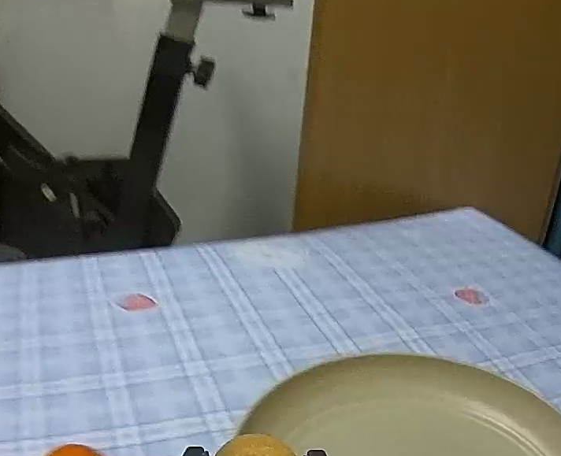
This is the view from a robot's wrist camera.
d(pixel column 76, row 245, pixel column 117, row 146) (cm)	34.1
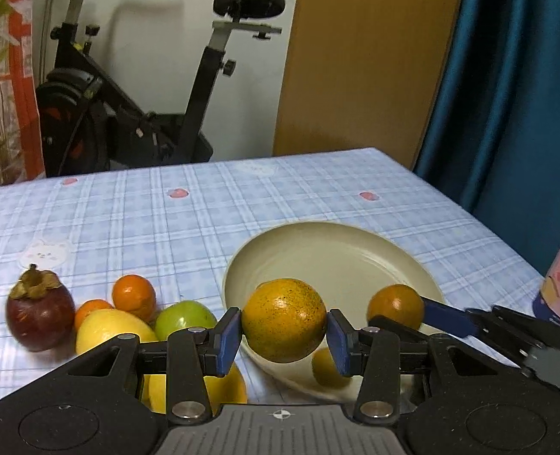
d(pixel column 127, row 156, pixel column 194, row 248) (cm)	94.0
